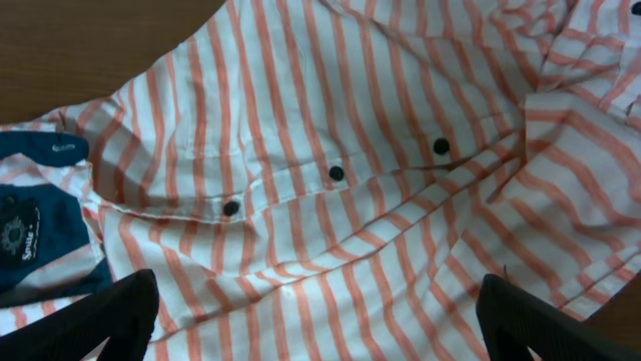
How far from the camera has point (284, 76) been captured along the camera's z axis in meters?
0.282

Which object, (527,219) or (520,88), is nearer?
(527,219)

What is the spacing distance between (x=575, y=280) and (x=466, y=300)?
0.079 m

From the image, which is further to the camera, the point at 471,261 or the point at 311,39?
the point at 311,39

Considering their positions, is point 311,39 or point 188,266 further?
point 311,39

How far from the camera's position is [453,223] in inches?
10.02

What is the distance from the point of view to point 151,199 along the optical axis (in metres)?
0.279

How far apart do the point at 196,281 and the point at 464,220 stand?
8.54 inches

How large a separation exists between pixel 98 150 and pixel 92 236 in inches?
2.98

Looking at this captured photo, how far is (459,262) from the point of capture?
247mm

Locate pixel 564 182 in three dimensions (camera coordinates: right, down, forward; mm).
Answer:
(180, 2, 235)

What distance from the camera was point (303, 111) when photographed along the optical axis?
0.913 ft

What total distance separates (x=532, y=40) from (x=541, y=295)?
209mm

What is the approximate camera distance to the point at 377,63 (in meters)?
0.280

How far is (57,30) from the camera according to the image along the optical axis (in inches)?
12.47

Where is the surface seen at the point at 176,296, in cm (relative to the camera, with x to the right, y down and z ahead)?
(-11.2, 9.3, 25.7)

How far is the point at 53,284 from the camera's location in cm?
27.2
